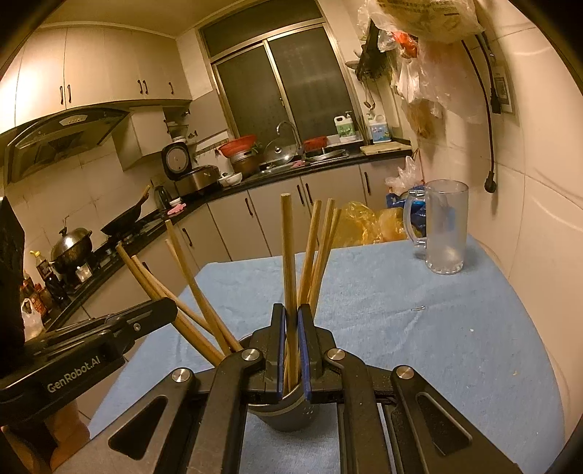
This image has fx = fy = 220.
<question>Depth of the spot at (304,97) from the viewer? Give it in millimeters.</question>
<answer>1563</answer>
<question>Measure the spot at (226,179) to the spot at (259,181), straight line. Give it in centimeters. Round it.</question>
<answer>27</answer>
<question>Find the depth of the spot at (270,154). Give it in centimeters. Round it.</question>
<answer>183</answer>
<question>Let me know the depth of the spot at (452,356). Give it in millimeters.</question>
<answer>199</answer>
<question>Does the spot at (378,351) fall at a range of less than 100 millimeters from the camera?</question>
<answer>no</answer>
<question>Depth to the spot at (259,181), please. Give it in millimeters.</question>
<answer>1395</answer>
